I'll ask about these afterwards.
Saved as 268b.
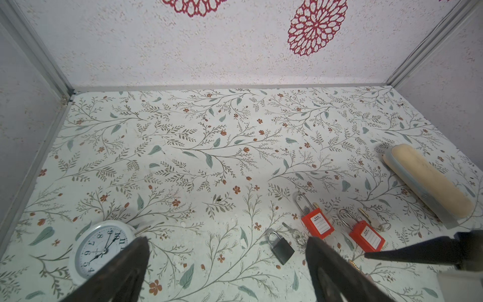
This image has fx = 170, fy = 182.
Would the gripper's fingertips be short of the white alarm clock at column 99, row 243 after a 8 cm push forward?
yes
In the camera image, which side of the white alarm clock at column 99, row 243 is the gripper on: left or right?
right
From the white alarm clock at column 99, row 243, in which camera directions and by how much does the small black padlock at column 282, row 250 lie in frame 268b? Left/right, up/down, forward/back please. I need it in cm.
29.1 cm to the right, then 3.4 cm down, then 4.5 cm forward
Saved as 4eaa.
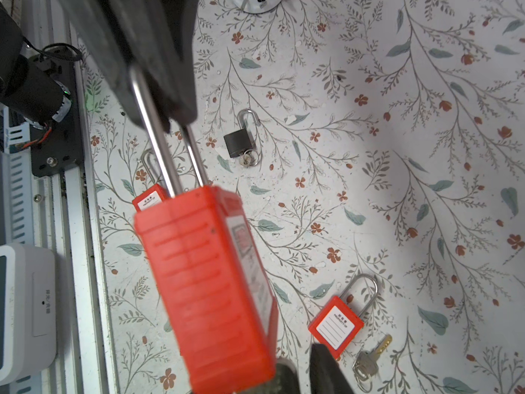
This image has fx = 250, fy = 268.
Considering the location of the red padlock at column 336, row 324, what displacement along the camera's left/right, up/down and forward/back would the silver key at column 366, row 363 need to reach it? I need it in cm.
3.2 cm to the left, then 4.0 cm up, then 0.4 cm back
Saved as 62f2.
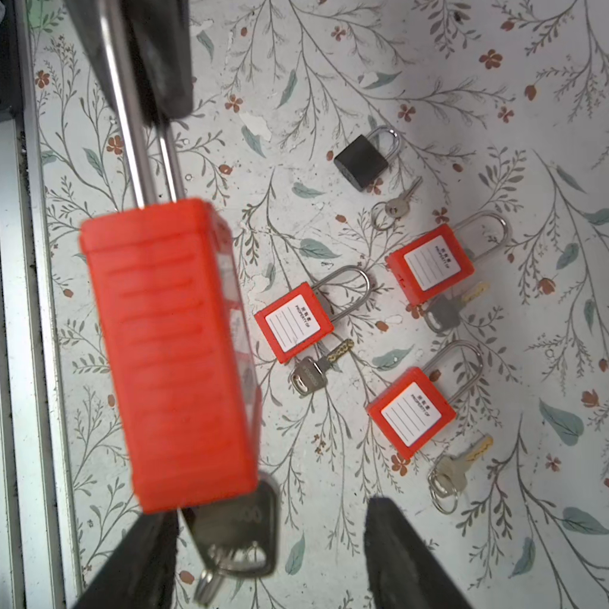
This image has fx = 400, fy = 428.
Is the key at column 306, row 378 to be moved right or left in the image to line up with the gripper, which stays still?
left
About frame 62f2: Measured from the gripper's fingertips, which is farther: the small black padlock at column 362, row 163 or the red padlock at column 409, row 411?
the small black padlock
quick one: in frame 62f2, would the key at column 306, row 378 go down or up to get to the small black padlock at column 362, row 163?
up
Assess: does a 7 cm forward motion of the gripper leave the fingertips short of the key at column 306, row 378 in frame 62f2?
yes
